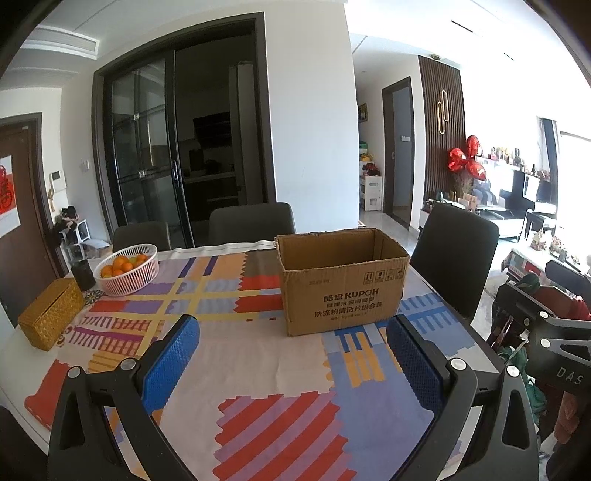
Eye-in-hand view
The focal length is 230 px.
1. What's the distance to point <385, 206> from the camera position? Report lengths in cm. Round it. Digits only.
363
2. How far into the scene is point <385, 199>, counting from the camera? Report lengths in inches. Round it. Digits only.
141
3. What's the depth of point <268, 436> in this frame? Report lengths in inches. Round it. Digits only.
9
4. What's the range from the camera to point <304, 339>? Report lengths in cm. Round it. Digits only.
41
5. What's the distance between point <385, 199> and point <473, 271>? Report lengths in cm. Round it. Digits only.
323
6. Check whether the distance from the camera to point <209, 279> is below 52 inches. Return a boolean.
true
